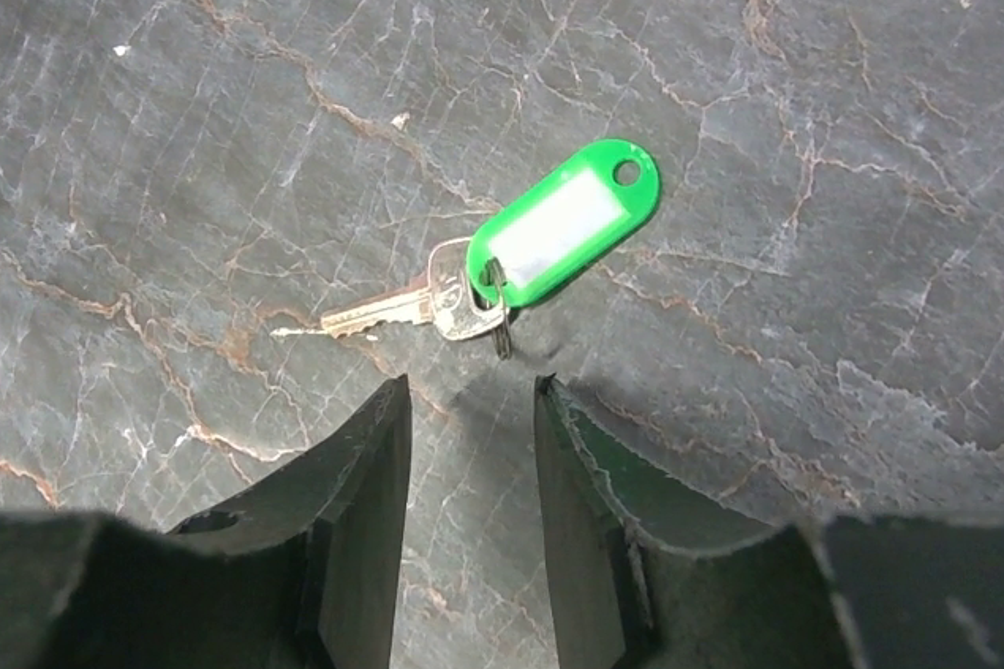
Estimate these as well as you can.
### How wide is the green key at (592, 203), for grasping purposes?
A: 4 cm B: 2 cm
B

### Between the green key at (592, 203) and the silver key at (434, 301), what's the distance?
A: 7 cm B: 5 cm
B

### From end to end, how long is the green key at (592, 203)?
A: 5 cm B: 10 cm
A

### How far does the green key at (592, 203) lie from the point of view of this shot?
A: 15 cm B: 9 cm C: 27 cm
A

